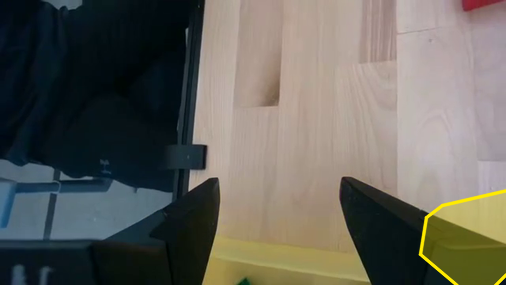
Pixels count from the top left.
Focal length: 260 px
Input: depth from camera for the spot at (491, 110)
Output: Estimated at 17.0 cm.
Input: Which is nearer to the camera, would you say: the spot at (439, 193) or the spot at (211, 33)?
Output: The spot at (439, 193) is closest.
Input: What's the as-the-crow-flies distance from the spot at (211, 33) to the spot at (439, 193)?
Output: That's roughly 25.6 cm.
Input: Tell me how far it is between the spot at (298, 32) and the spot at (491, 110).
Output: It comes to 15.7 cm.
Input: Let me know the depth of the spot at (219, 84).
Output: Roughly 26.6 cm from the viewpoint.
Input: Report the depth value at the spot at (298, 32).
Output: About 23.6 cm from the camera.
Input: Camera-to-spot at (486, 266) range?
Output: I'd say 4.5 cm.
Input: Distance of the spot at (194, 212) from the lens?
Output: Roughly 7.4 cm from the viewpoint.
